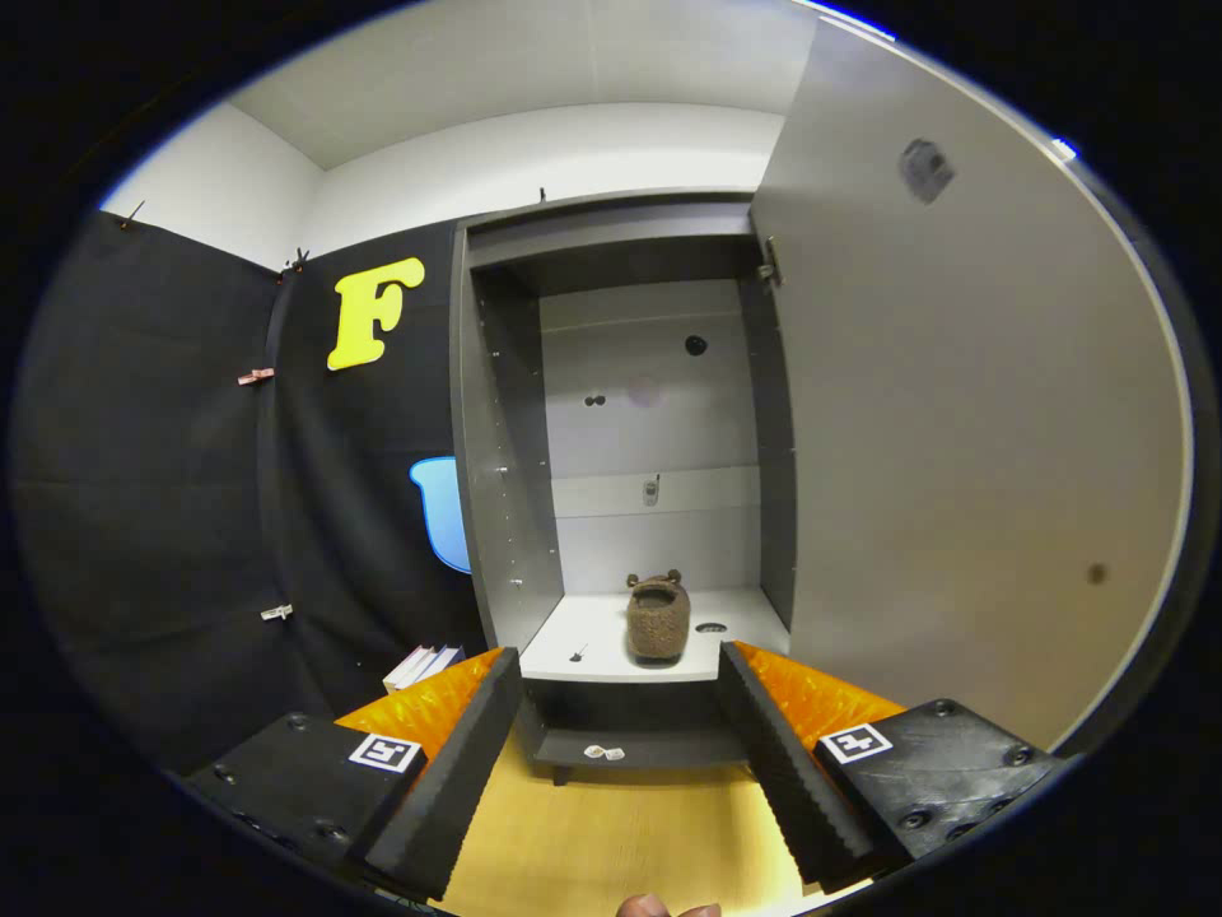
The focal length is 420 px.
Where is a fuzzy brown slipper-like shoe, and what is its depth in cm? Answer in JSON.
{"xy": [658, 618], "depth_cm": 43.1}
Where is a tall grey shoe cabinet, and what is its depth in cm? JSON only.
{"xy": [500, 484], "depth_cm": 47.3}
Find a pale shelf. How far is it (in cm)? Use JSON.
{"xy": [589, 631], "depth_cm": 52.0}
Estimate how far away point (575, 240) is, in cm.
40.7
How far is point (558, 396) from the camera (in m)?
0.66
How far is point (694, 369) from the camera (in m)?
0.63
